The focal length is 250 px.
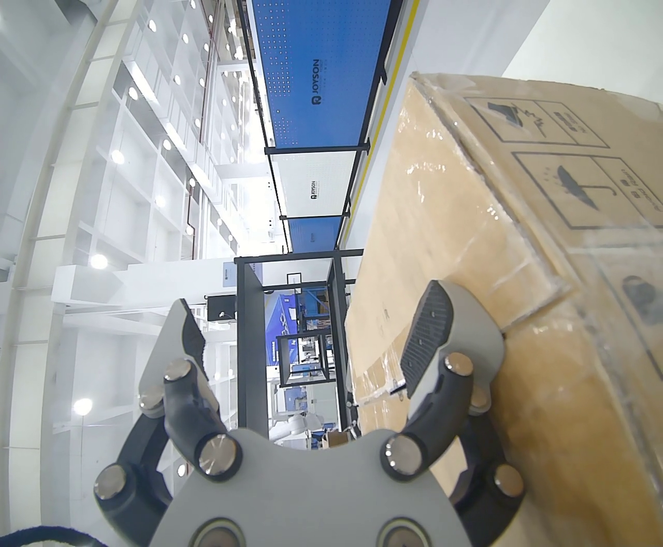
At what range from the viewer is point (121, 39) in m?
3.201

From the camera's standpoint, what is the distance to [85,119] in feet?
9.402

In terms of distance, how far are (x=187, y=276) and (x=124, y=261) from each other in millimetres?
1115

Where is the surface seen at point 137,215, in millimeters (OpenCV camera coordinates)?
(-3079, -983, 4007)

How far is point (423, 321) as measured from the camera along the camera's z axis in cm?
9.2

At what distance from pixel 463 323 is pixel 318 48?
2.256 metres

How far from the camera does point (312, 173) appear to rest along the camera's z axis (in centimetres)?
252.9

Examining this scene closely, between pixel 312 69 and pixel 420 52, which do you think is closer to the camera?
pixel 420 52

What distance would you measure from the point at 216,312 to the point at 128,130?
10.799 ft

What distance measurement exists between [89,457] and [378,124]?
485.1 cm

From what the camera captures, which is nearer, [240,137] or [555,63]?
[555,63]

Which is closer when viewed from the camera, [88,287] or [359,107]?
[359,107]

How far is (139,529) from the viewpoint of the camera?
0.183 feet

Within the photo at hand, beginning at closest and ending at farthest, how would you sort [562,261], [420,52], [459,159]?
1. [562,261]
2. [459,159]
3. [420,52]

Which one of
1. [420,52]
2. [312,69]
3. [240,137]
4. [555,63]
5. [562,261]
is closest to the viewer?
[562,261]

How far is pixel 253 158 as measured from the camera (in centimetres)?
579.7

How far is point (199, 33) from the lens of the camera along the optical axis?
5145 mm

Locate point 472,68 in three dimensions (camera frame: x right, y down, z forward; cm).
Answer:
(66.4, -92.5, 101.8)

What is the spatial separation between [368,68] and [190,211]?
4.784 m

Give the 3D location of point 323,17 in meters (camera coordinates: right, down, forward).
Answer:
(0.000, -1.699, 1.501)

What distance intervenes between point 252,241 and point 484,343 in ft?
19.626

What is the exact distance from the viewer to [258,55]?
64.30 inches

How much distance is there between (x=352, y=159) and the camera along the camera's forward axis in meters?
2.458
